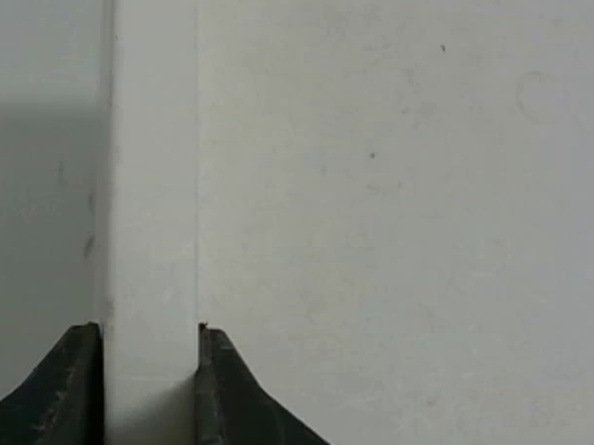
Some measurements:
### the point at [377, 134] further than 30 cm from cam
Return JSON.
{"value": false}

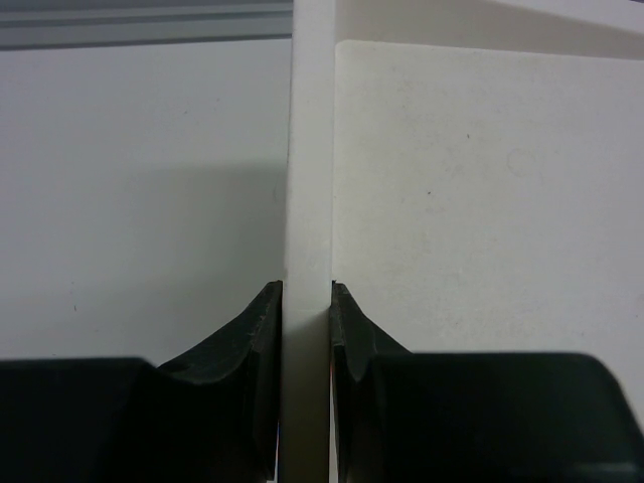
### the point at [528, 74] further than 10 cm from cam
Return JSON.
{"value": true}

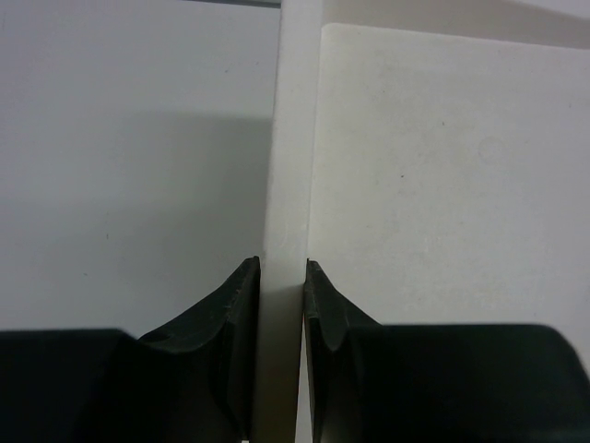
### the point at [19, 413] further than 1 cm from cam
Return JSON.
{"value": true}

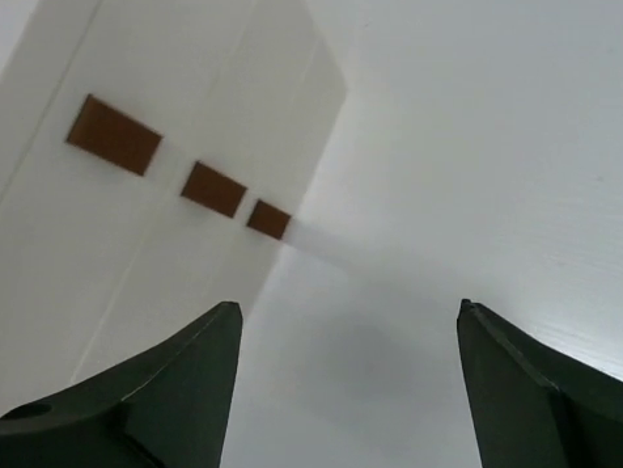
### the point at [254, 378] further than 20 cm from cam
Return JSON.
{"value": true}

